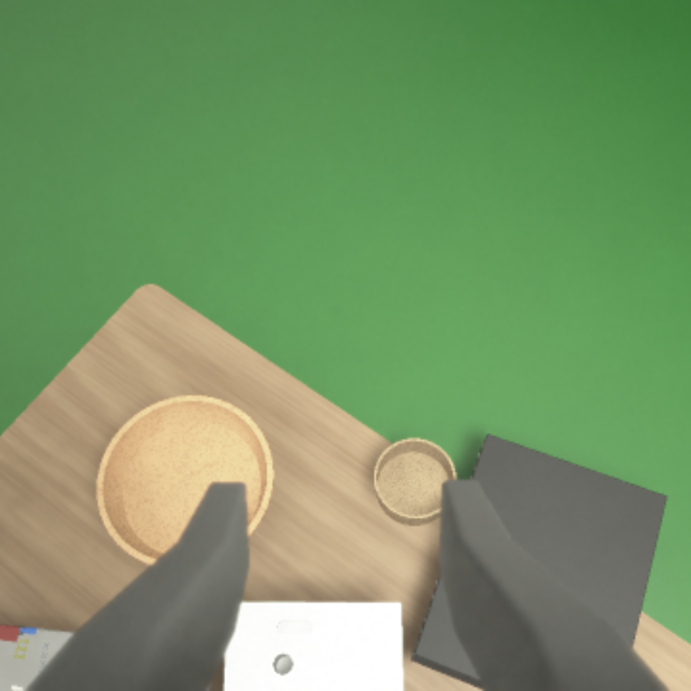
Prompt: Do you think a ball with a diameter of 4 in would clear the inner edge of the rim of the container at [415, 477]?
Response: No.

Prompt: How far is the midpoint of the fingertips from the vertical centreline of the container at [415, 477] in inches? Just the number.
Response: 4

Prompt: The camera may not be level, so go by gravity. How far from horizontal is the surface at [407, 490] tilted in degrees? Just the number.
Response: 0

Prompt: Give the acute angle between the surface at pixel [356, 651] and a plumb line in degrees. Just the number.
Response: 90

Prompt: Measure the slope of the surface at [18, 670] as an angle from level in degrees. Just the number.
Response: 0

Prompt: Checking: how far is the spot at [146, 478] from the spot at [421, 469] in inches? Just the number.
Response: 7

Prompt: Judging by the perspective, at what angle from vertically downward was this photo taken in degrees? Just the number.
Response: 25

